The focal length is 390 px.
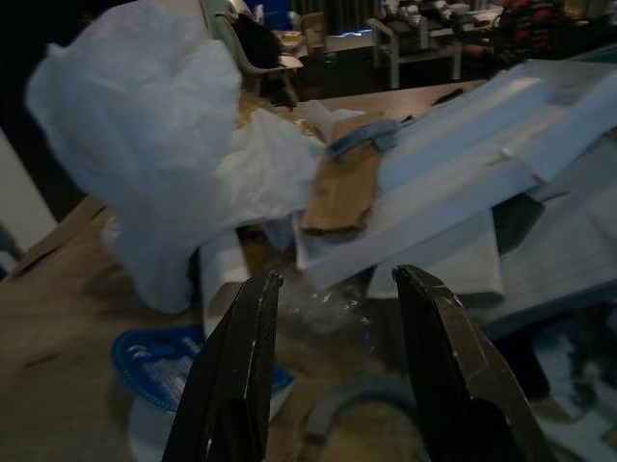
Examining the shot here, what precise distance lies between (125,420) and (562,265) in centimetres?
22.0

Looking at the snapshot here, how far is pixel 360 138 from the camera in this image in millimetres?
244

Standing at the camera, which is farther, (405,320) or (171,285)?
(171,285)

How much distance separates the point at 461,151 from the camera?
8.86 inches

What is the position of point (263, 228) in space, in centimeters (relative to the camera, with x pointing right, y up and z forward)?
(-3.2, 0.1, 25.3)

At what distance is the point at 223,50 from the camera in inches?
8.44

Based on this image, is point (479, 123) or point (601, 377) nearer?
point (601, 377)

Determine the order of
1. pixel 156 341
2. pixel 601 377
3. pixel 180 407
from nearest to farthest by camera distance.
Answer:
pixel 180 407 → pixel 601 377 → pixel 156 341

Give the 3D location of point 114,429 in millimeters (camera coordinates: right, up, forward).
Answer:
(-102, -102, 200)

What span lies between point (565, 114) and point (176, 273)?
0.739ft

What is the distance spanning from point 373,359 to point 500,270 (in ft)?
0.245

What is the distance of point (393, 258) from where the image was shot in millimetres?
189

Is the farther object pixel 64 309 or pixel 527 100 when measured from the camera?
pixel 64 309

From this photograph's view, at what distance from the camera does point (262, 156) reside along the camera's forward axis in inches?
10.08

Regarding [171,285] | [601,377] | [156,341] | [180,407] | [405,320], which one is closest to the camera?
[180,407]

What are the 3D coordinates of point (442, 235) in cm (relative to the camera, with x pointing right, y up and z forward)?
(6.0, -0.2, 18.3)

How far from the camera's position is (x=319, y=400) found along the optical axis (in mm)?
185

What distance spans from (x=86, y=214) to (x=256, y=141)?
279 millimetres

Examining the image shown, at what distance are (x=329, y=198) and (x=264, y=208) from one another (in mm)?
44

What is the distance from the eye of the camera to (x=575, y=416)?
0.537 ft

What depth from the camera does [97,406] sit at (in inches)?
8.43

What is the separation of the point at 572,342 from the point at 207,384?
0.174 metres

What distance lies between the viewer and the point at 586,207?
0.169 metres
